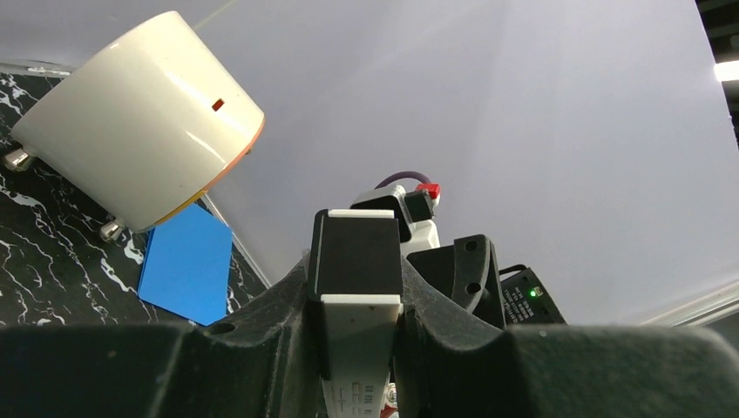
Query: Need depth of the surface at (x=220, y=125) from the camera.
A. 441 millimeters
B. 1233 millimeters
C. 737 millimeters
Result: A
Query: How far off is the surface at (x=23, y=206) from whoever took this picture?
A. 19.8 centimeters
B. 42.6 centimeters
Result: B
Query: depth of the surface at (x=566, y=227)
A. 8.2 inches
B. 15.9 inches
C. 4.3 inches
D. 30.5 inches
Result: D
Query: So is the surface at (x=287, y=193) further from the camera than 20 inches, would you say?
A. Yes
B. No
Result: A
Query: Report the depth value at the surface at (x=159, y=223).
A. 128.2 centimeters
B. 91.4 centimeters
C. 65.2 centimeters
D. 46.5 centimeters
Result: D
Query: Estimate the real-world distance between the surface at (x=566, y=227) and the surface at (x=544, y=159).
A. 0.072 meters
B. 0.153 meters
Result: B
